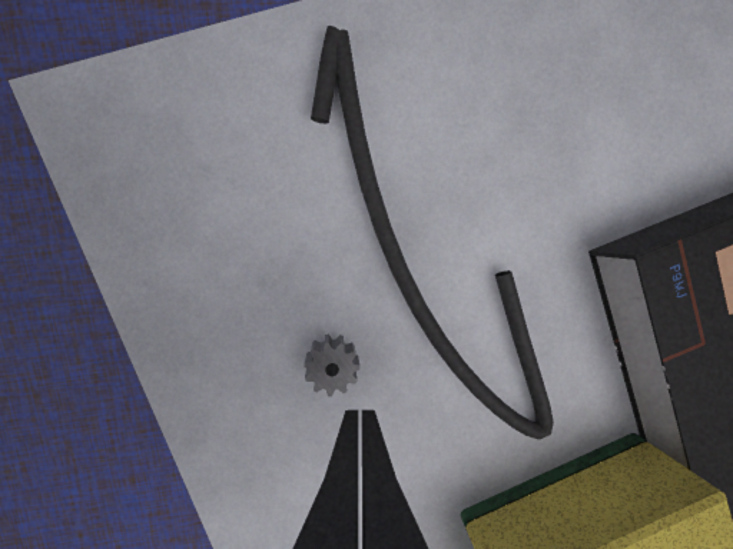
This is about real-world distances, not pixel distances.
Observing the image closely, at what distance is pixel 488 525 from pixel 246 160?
0.18 meters

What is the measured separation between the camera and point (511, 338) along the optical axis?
0.15 m

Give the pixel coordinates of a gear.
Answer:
(331, 373)

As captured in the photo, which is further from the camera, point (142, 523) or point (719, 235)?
point (142, 523)

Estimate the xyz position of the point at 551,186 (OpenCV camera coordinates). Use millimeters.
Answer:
(77, -36, 142)

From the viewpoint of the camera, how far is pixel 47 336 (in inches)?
5.24

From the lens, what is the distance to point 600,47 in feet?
0.45

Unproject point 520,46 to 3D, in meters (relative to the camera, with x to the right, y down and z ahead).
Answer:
(0.060, -0.089, 0.133)

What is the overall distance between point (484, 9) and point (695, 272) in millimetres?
126

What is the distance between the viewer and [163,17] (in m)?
0.12

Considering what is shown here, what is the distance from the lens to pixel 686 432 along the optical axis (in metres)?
0.14

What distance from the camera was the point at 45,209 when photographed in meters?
0.13

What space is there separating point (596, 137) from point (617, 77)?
25 mm

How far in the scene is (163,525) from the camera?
0.485 feet

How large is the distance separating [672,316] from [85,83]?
0.23m

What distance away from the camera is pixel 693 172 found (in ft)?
0.48
